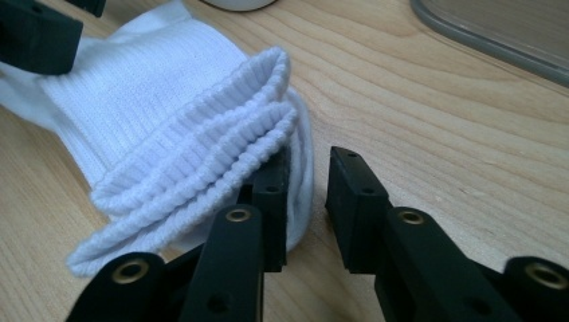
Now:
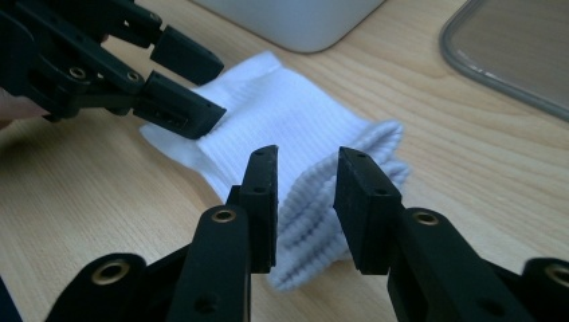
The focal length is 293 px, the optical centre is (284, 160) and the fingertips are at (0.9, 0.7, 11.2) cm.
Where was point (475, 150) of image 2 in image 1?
[447, 129]
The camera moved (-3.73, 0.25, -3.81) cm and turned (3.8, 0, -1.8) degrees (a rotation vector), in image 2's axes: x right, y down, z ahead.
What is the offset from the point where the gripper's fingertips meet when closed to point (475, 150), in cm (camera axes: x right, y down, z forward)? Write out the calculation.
In image 1: (447, 129)
Lens distortion: small
Without the rotation = (447, 129) rotated by (-3.8, 0, 1.8) degrees = (447, 154)
Disparity in x = 447 - 475 = -28 px
Pixels from centre = 447 - 284 = 163 px
Depth = (focal length × move right - pixels from centre × move ahead) / disparity = (293 × (-3.73) - 163 × (-3.81)) / (-28) = (-1092.89 - (-621.03)) / (-28) = -471.86 / (-28) = 16.9 cm
Right of the camera ≈ 11.2 cm
Down from the camera ≈ -0.6 cm
Offset = (right, down, depth) - fingertips = (11.2, -0.6, 16.9) - (0.9, 0.7, 11.2) = (10.3, -1.3, 5.7) cm
Between the fingers? no
